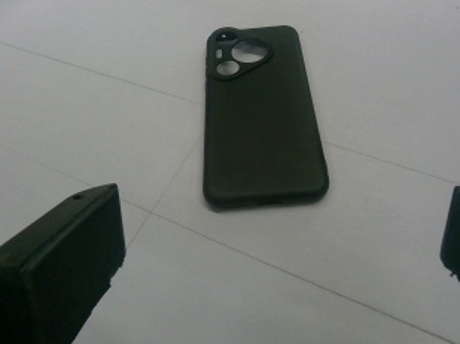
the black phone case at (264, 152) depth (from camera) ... 21 cm.
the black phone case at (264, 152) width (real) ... 8 cm.
